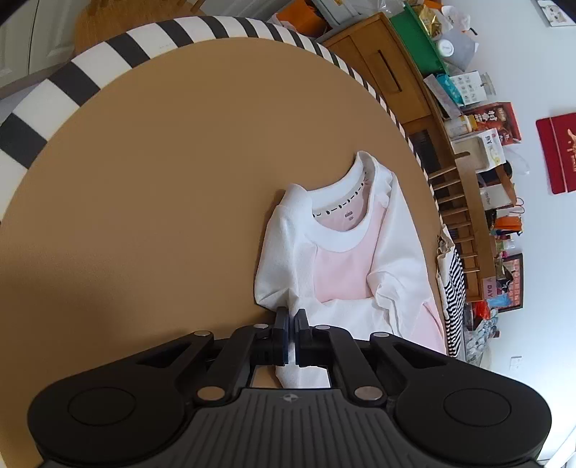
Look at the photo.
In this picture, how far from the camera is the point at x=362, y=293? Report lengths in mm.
approx. 217 millimetres
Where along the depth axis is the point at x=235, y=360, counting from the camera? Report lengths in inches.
approx. 3.0 inches
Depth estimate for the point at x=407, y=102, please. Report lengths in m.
approx. 0.760 metres
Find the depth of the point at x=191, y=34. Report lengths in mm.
approx. 137 millimetres
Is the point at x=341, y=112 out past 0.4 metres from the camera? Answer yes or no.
no
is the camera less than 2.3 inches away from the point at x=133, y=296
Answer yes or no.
no
